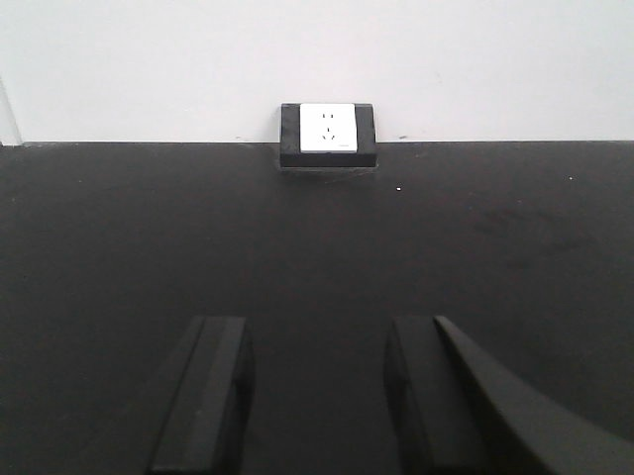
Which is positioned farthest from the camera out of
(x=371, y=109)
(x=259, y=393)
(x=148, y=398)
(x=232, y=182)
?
(x=371, y=109)

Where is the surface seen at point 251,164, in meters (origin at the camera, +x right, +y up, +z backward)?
(-0.099, 0.088, -0.748)

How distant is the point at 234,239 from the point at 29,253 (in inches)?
9.08

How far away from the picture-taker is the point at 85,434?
1.259ft

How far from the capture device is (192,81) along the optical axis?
751 mm

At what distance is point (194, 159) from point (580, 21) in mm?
604

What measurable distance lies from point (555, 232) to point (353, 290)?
0.914 feet

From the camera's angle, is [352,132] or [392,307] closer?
[392,307]

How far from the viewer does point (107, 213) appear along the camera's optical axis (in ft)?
2.085

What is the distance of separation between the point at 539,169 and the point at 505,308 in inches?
12.79

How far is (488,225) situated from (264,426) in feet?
1.253

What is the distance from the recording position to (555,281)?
0.536 meters

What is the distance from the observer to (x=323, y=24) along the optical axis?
70.9 centimetres

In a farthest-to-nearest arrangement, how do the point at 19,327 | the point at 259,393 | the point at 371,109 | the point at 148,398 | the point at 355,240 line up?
the point at 371,109 → the point at 355,240 → the point at 19,327 → the point at 259,393 → the point at 148,398

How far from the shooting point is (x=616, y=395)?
418mm

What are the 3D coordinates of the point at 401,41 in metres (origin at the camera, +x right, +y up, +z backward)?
(0.126, 0.268, -0.726)

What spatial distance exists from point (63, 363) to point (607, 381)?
0.477 metres

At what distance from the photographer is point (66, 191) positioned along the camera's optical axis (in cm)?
67.7

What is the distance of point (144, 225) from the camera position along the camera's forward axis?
2.015 feet

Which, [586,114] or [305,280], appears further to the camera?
[586,114]

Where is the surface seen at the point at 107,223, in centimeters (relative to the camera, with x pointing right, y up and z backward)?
(-26.1, -0.1, -61.7)

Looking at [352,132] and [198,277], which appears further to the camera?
[352,132]

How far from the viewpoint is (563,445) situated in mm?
69
